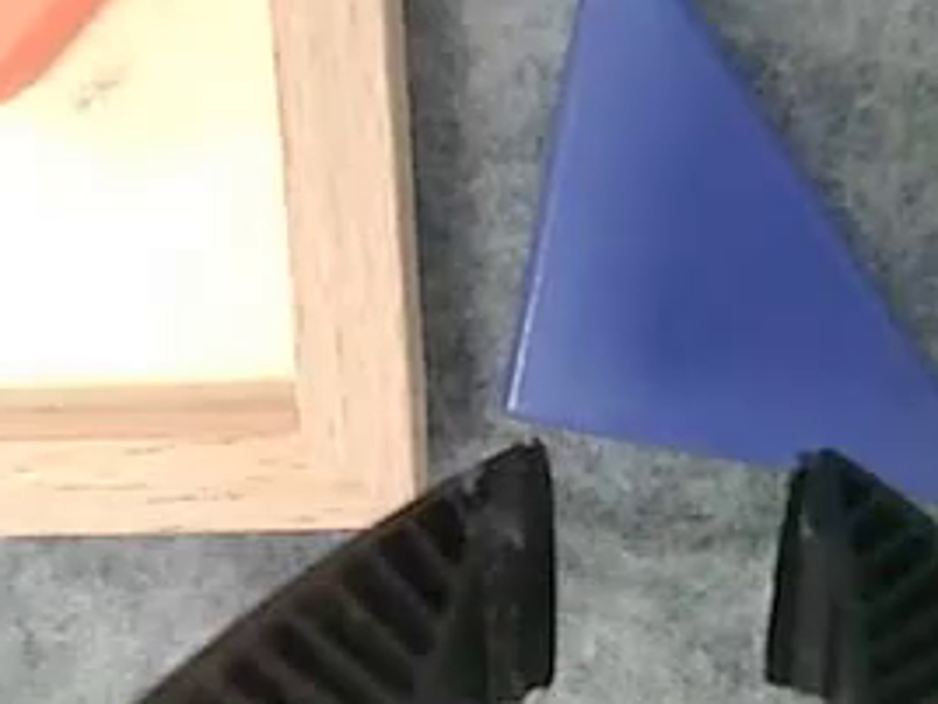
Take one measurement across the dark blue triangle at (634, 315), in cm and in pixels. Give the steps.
Actual size ≈ 3.4 cm
Opposite edges: (507, 399), (818, 196)
Size in the image = sqrt((818 - 507)^2 + (399 - 196)^2) = 371 px
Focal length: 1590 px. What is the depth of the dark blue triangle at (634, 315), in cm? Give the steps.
Distance from the camera = focal length * actual size / size in the image = 1590 * 3.4 / 371 = 14.6 cm
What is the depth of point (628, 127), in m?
0.14
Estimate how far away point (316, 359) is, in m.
0.14
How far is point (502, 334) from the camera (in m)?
0.15
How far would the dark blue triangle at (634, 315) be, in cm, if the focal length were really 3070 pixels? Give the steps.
Distance from the camera = focal length * actual size / size in the image = 3070 * 3.4 / 371 = 28.1 cm
